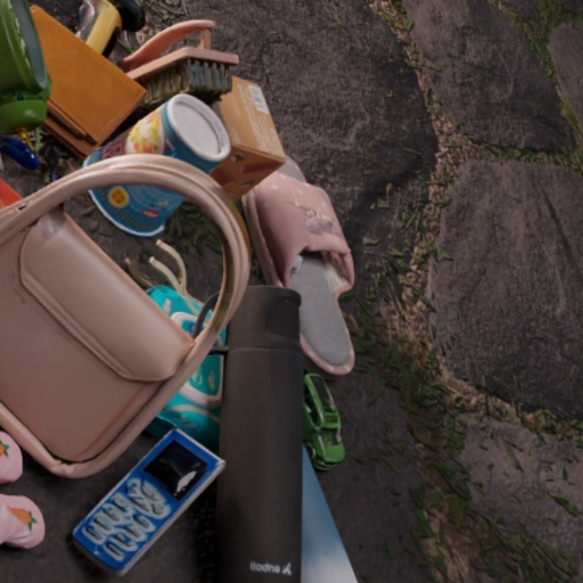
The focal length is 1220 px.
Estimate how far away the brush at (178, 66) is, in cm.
113.9
